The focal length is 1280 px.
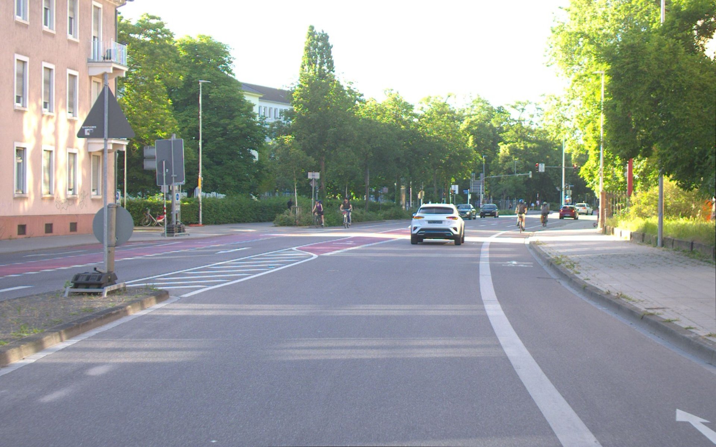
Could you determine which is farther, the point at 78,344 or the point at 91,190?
the point at 91,190

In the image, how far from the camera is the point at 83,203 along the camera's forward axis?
55.5 m

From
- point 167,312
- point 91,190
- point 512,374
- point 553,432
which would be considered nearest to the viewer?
point 553,432

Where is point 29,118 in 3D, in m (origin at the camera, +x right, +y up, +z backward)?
(-12.71, 3.88, -49.73)

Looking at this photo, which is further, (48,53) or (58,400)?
(48,53)

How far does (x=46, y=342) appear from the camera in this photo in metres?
11.9

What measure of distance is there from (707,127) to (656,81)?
5.00 ft

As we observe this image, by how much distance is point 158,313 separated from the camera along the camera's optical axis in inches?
640

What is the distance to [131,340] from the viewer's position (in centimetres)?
1315

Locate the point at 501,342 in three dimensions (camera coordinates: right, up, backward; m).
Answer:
(1.65, -1.39, -14.45)

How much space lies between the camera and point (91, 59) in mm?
56269

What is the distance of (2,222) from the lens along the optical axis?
47190mm

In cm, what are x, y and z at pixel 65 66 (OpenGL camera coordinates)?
(-1210, 632, -5327)

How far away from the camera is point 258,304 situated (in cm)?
1824

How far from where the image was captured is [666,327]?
15.9m

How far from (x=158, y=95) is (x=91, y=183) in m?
18.7

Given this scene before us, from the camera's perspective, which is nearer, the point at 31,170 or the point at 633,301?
the point at 633,301

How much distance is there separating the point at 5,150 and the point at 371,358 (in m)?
29.7

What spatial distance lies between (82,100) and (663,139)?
29271 millimetres

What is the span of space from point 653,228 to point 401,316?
2929 centimetres

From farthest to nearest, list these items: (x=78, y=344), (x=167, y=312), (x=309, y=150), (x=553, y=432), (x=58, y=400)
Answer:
(x=309, y=150) > (x=167, y=312) > (x=78, y=344) > (x=58, y=400) > (x=553, y=432)

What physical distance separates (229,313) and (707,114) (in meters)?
15.0

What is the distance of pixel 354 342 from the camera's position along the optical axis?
13.7m
